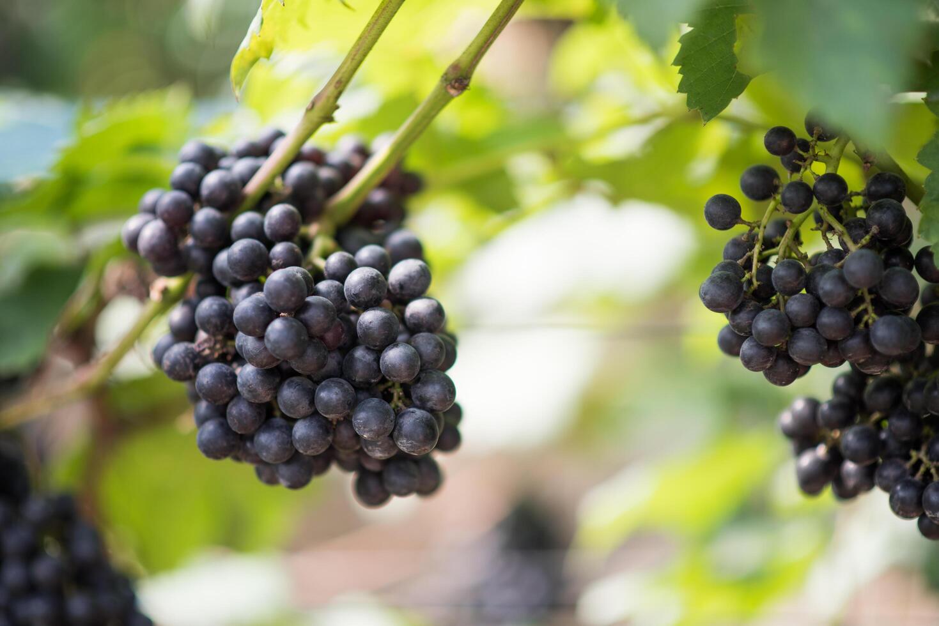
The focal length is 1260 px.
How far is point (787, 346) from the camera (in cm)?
48.0
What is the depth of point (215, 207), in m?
0.56
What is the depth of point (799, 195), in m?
0.49
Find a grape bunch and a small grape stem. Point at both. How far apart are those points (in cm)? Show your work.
Grape bunch: pixel (304, 325), depth ~ 48.9 cm
Small grape stem: pixel (760, 238), depth ~ 48.7 cm
Difference in the image plane ~ 18.0 cm
Depth difference = 48.9 - 48.7 = 0.2 cm
Total distance = sqrt(difference in the image plane**2 + depth difference**2) = sqrt(18.0**2 + 0.2**2) = 18.0 cm
